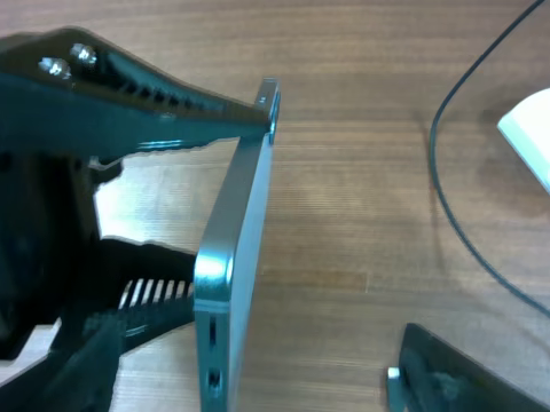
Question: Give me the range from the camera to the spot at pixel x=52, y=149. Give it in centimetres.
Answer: 9.5

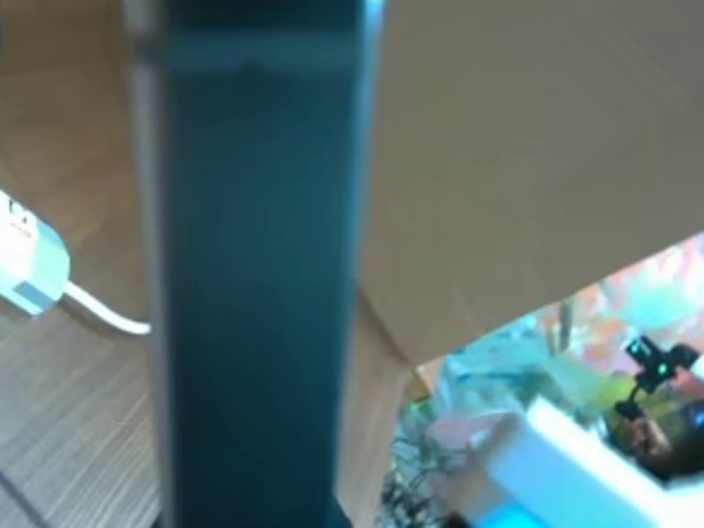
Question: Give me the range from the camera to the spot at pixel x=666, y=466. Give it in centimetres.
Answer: 23.1

